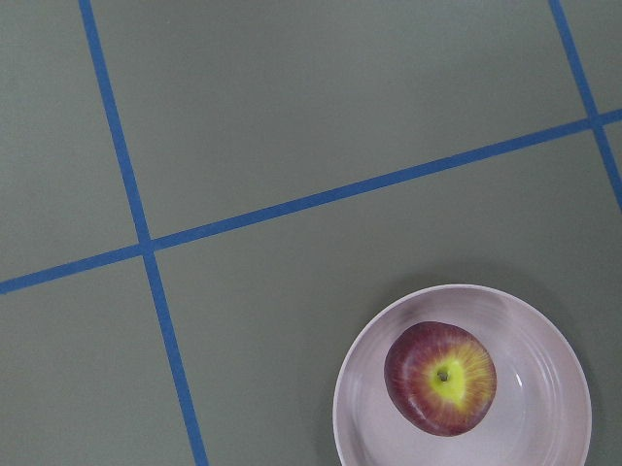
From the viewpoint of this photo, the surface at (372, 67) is 397 millimeters away.
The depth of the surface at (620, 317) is 379 millimeters.
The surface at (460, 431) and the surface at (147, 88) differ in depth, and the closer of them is the surface at (460, 431).
